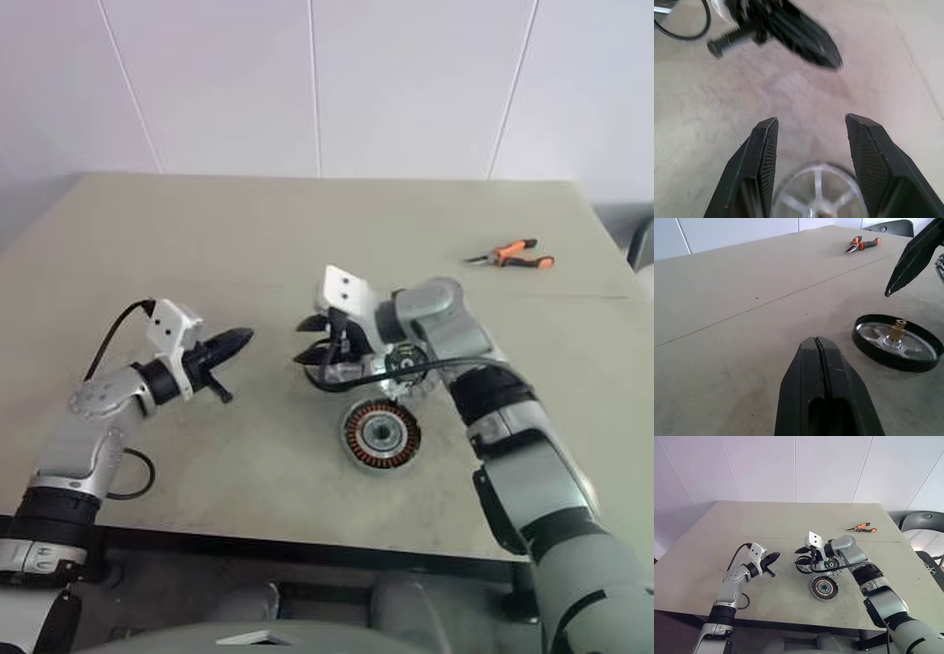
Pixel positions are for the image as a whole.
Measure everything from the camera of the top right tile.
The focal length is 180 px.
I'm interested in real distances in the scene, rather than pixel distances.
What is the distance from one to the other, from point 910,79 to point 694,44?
0.292 meters

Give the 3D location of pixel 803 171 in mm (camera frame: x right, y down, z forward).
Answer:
(6, 54, 154)

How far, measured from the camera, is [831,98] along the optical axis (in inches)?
8.20

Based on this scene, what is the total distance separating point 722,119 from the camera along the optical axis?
176mm

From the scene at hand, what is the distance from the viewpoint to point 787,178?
5.88 inches

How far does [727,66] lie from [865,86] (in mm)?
172

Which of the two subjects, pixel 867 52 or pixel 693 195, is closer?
pixel 693 195

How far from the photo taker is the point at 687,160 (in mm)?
149

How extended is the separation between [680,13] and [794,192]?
0.940 ft

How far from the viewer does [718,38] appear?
144 mm

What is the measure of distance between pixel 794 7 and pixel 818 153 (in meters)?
0.130

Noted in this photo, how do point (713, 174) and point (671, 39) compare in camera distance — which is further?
point (671, 39)

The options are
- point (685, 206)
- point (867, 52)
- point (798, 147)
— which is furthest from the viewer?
point (867, 52)

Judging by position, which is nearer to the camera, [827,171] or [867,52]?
[827,171]

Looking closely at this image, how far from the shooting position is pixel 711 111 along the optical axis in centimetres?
17.9

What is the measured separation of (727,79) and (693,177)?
0.360 feet

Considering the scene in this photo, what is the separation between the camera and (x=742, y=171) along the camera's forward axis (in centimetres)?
6.1

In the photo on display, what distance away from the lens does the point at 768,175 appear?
0.234 ft

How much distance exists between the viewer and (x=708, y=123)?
0.171 meters

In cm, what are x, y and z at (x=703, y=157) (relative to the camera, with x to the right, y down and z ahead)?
(-8.0, 4.2, 15.2)

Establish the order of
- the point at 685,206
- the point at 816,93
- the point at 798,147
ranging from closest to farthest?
the point at 685,206
the point at 798,147
the point at 816,93

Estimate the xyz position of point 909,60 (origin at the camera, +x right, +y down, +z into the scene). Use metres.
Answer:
(0.172, -0.074, 0.269)

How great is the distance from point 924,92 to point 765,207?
0.250 m
